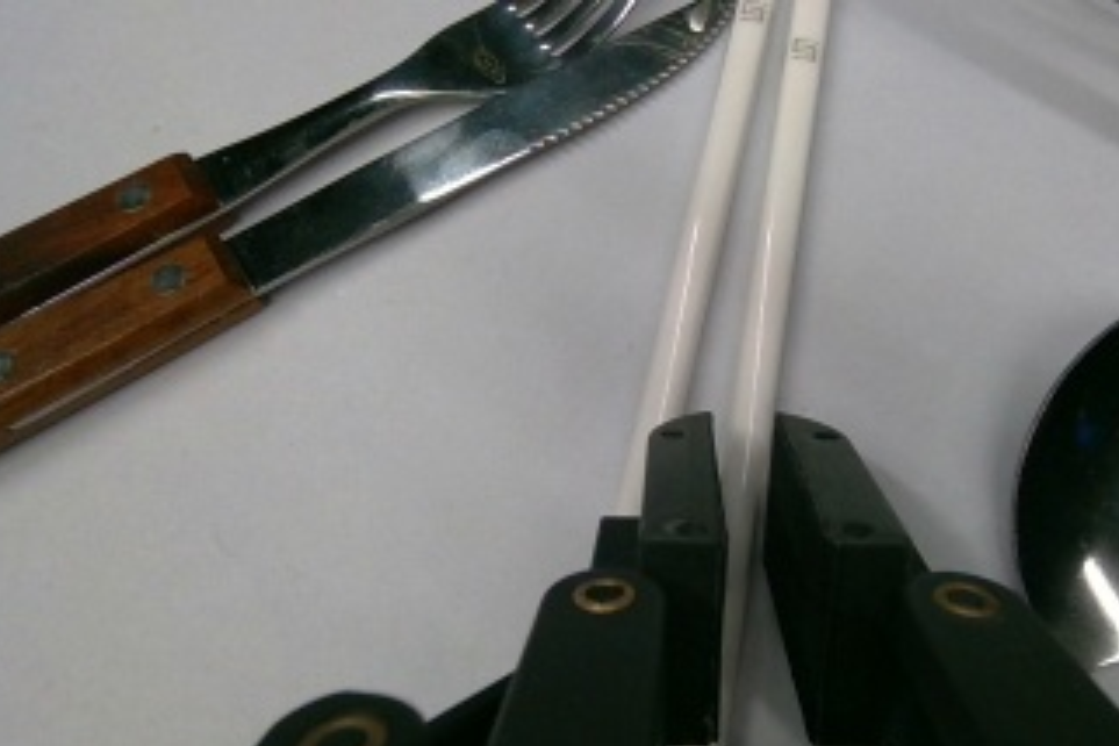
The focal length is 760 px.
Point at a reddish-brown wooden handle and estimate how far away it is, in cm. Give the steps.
Pixel: (81, 343)
Edge pixels: (47, 307), (94, 396)
Span in the image = sqrt((94 - 47)**2 + (396 - 307)**2) = 101 px
True span ~ 1.5 cm
Distance from the camera = focal length * true span / span in the image = 760 * 1.5 / 101 = 11.3 cm
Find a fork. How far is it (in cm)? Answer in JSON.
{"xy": [510, 43], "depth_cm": 14.1}
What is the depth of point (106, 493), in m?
0.116
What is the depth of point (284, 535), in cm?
11.2
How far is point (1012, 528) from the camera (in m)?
0.106
